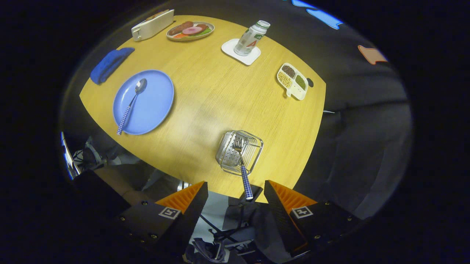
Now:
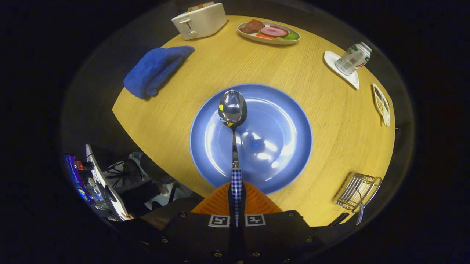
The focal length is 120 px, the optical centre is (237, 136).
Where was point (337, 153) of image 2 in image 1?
[204, 113]
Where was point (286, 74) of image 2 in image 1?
[177, 60]
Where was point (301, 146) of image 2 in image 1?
[165, 105]
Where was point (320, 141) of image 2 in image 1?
[186, 103]
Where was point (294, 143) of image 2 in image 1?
[162, 103]
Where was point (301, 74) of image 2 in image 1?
[189, 59]
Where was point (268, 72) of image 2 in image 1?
[165, 61]
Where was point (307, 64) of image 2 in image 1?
[201, 50]
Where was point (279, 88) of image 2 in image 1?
[167, 70]
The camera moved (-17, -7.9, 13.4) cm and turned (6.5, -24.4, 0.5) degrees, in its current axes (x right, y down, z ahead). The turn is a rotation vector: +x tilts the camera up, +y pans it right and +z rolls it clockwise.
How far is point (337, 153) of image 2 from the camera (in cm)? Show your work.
Same point in image 1: (204, 113)
Lens distortion: too large to triangulate
Depth by eye ≈ 19.2 cm
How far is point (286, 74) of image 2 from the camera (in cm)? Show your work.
Same point in image 1: (177, 60)
Lens distortion: too large to triangulate
Depth by eye ≈ 22.2 cm
